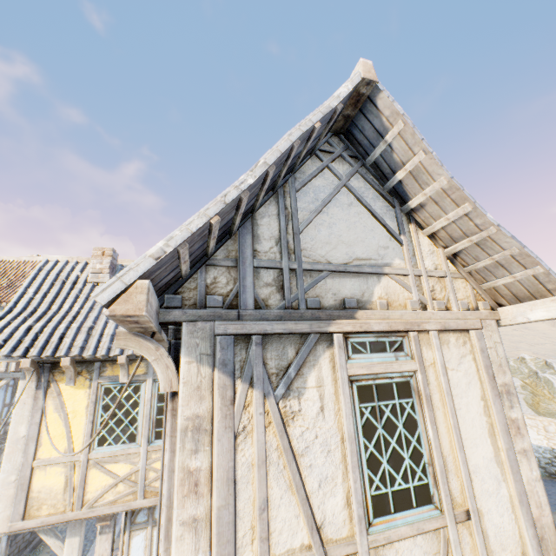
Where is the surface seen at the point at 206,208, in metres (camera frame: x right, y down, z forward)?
(-0.56, -0.54, 2.19)

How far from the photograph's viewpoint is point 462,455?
2984 mm

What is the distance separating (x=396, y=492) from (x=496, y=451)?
1.42 meters

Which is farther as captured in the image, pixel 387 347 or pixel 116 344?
pixel 387 347

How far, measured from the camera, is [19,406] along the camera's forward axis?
555 centimetres

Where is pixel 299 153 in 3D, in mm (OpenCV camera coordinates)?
(247, -1447, 3227)

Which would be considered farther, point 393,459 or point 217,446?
point 393,459

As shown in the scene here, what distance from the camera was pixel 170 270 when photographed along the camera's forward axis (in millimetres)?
2314

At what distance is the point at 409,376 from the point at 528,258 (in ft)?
6.82

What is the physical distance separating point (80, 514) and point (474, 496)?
21.8 feet

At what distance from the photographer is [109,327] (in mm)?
6500

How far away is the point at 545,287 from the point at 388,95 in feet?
9.98

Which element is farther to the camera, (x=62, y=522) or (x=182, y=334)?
(x=62, y=522)

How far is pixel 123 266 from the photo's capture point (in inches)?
344

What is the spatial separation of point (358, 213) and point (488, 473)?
3351 millimetres

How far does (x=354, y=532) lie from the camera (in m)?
2.48

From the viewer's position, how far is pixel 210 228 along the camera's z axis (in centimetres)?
229

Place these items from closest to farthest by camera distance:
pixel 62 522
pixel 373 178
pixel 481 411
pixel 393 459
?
pixel 393 459 → pixel 481 411 → pixel 373 178 → pixel 62 522

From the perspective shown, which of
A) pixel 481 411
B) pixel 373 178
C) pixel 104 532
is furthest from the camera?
pixel 104 532

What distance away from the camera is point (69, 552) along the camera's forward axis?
551 centimetres

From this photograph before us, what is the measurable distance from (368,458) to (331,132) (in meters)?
4.10

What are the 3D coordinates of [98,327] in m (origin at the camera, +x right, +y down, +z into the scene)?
(-4.11, 1.14, 6.37)

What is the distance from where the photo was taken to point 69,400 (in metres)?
5.79
